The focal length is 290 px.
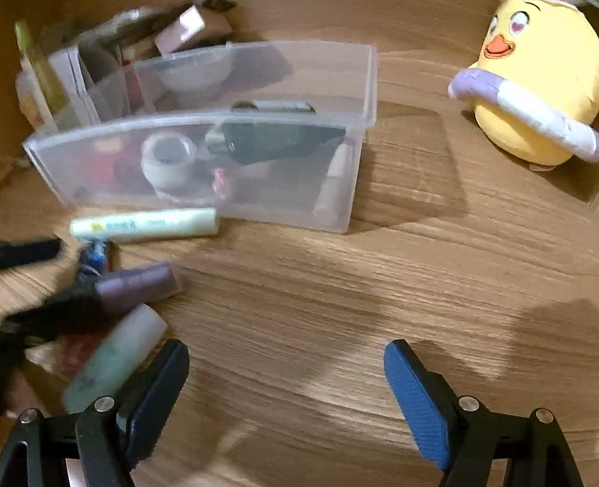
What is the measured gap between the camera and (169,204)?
0.181 m

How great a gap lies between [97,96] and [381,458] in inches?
13.72

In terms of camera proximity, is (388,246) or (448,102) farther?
(448,102)

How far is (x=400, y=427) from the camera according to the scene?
0.099 metres

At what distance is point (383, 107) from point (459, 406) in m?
0.289

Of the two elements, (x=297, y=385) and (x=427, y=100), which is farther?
(x=427, y=100)

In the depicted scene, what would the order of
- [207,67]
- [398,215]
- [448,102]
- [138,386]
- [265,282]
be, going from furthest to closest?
[448,102], [207,67], [398,215], [265,282], [138,386]

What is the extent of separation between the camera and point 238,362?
0.122 m

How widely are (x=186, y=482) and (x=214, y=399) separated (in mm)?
41

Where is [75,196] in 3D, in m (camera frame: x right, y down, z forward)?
(-0.192, -0.046, 0.197)

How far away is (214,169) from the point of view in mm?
147

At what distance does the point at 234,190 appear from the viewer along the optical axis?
158 mm

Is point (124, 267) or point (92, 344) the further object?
point (124, 267)

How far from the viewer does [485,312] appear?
0.129m

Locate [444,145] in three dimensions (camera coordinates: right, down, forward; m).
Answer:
(0.130, -0.090, 0.229)

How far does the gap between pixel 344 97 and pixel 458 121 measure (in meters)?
0.131

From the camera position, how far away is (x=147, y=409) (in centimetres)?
6.5

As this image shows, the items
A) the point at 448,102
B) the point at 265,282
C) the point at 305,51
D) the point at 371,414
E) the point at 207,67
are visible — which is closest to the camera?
the point at 371,414

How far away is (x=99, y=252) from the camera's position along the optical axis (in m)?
0.159

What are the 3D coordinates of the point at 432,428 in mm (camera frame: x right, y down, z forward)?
(39, 51, 64)

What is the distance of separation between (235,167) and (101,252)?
107 mm

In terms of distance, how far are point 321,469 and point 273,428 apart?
27 millimetres

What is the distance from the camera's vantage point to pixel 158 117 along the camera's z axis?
124mm
